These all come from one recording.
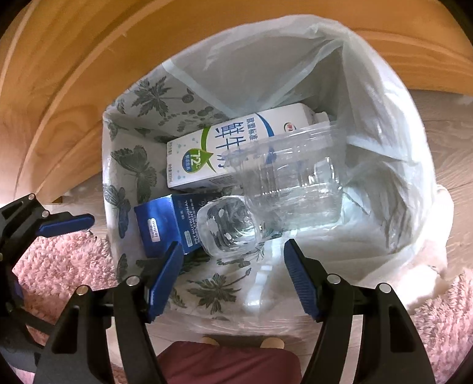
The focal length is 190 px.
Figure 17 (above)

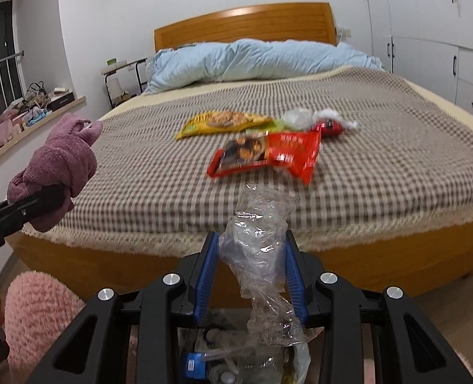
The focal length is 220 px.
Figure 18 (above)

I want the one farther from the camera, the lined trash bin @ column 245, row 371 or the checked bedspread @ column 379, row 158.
lined trash bin

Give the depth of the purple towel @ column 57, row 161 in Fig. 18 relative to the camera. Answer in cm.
13.2

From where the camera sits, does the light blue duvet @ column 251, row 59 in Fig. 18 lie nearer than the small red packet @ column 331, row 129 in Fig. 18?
No

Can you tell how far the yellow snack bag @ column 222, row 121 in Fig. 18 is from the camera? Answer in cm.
47.0

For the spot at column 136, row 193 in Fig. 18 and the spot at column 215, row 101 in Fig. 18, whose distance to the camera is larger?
spot at column 215, row 101 in Fig. 18

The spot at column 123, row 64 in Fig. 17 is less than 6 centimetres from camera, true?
No

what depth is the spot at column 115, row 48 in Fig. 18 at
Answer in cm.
183.2

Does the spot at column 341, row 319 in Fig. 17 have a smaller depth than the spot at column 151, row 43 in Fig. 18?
Yes

